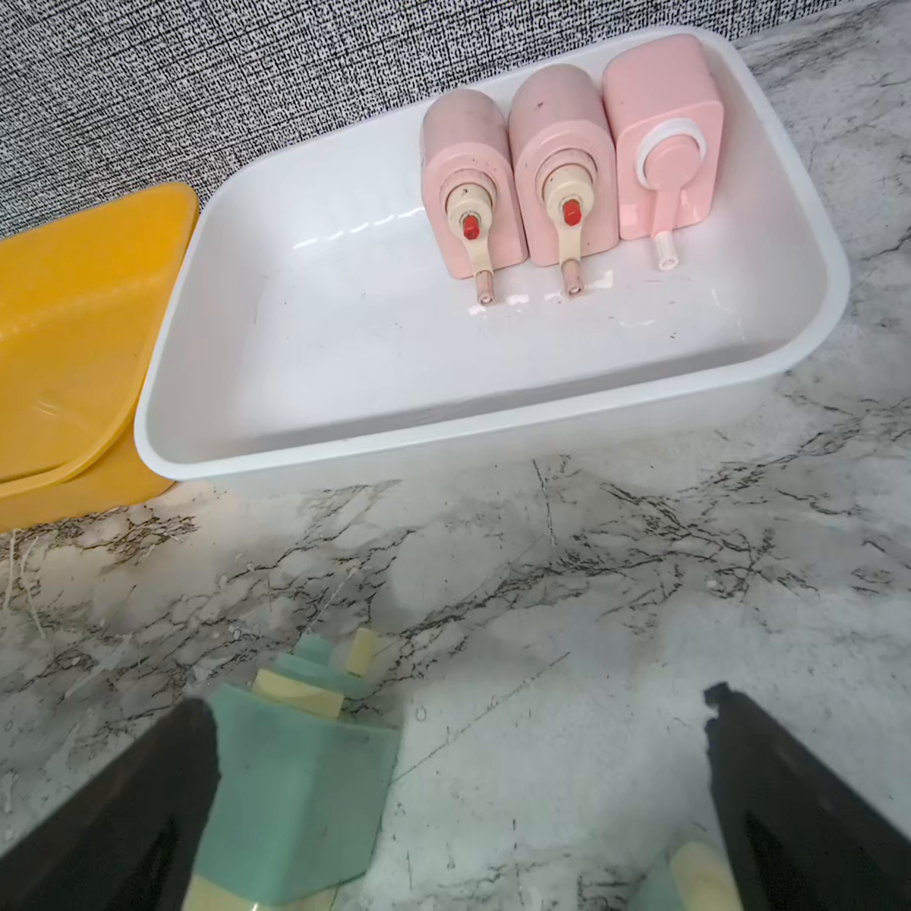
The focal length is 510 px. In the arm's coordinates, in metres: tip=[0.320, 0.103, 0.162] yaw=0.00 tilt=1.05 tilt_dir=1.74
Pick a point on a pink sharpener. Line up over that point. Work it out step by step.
Pink sharpener: at (662, 96)
Going straight down, the gripper lands at: (559, 764)
Error right in the image ≈ 0.091 m
Error up in the image ≈ 0.278 m
Image right, in the arm's axes = (cos(yaw), sin(yaw)) = (cos(0.00), sin(0.00)) = (1.000, 0.000)
Image up, in the arm's axes = (-sin(yaw), cos(yaw)) = (0.000, 1.000)
Move = error right × image right + error up × image up = 0.091 × (1.000, 0.000) + 0.278 × (0.000, 1.000) = (0.091, 0.278) m
New position = tip + move = (0.320, 0.103) + (0.091, 0.278) = (0.411, 0.381) m
Length of the move = √(0.091² + 0.278²) = 0.293 m
Lined up to begin with (within 0.02 m)? 0.293 ≥ 0.02, so no
